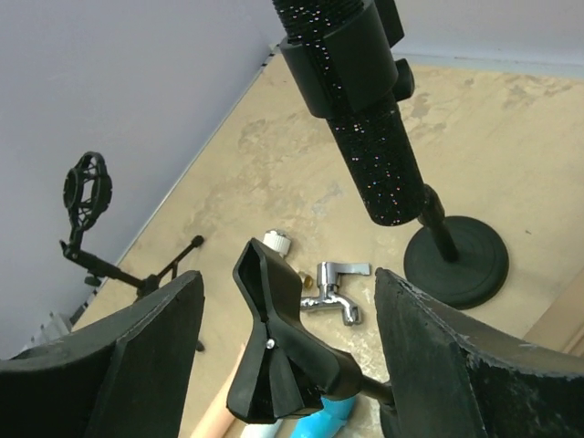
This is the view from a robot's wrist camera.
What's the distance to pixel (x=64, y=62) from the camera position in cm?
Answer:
approximately 66.4 centimeters
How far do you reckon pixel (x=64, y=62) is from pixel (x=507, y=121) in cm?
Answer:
approximately 69.1 centimeters
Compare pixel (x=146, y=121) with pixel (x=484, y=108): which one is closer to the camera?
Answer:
pixel (x=484, y=108)
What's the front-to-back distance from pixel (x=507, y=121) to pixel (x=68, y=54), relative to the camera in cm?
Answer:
approximately 16.7 centimeters
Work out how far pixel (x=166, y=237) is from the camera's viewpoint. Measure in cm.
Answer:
approximately 73.8 centimeters
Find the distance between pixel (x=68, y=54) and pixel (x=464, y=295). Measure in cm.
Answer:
approximately 70.7 centimeters
